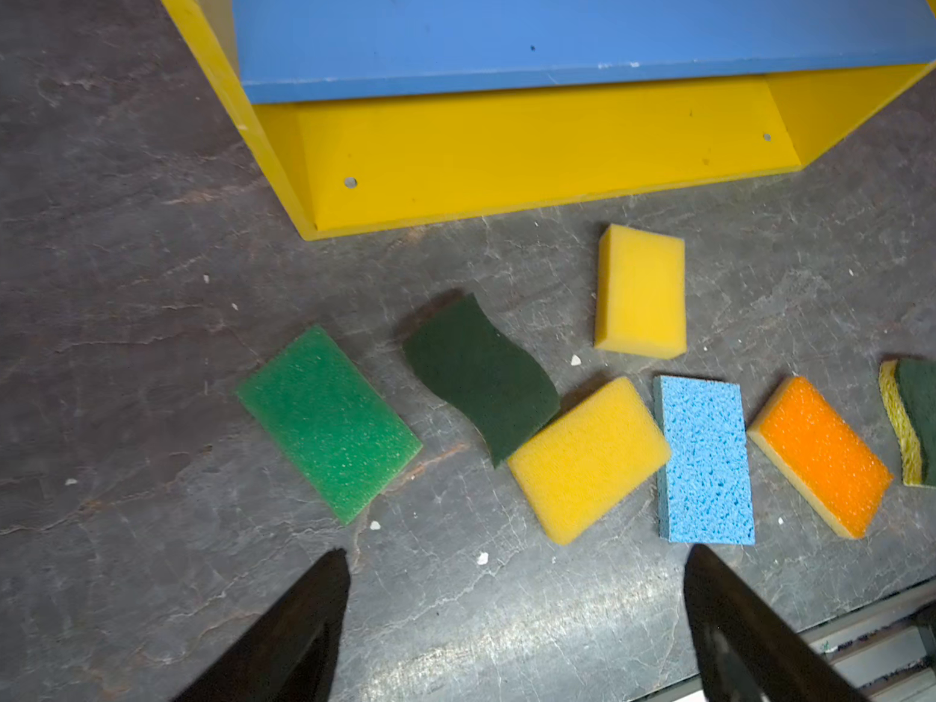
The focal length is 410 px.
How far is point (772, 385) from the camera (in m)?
0.378
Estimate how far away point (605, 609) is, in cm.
30.1
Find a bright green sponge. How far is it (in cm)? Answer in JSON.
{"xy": [327, 421], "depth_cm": 27.6}
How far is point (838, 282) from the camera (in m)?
0.423
